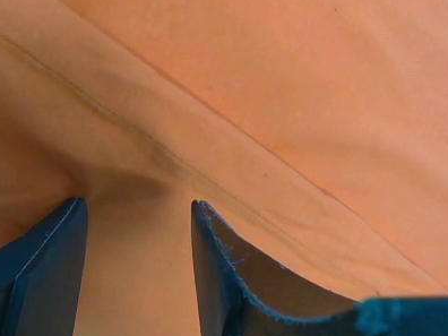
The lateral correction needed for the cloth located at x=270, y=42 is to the right.
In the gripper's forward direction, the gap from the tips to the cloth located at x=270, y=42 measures 6 cm.
